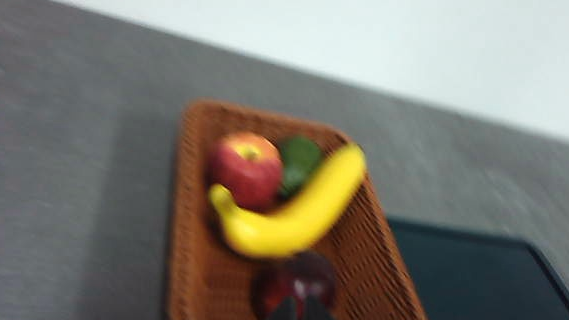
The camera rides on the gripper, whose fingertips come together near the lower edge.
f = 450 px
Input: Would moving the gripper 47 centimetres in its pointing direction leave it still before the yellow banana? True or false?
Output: false
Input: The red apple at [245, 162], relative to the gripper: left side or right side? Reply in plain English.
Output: left
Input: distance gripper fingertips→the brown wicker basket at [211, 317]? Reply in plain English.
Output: It's 24 centimetres.
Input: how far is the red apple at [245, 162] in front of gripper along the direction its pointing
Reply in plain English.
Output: Something like 27 centimetres.
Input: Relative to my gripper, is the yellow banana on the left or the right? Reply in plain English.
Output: From what I can see, left.
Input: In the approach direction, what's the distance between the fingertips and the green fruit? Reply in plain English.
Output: Around 33 centimetres to go.
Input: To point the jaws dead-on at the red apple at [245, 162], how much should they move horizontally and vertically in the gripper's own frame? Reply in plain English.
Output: It's 5 centimetres to the left and 4 centimetres down in the gripper's frame.
